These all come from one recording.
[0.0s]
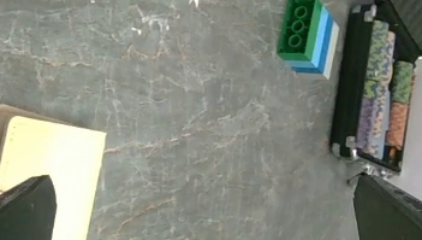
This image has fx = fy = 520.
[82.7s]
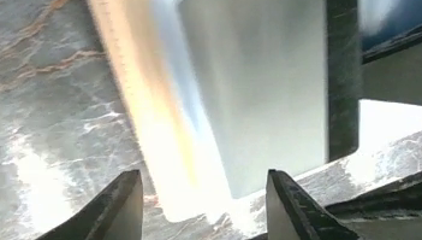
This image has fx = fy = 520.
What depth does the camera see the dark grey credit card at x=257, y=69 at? 17 centimetres
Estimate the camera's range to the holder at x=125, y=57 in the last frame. 15 centimetres
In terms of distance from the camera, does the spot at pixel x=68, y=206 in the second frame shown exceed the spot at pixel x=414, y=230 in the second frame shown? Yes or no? Yes
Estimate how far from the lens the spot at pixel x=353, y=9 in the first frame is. 71 centimetres
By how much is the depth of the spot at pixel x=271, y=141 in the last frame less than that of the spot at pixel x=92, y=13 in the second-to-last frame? 13 centimetres
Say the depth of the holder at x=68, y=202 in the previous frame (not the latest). 30 centimetres
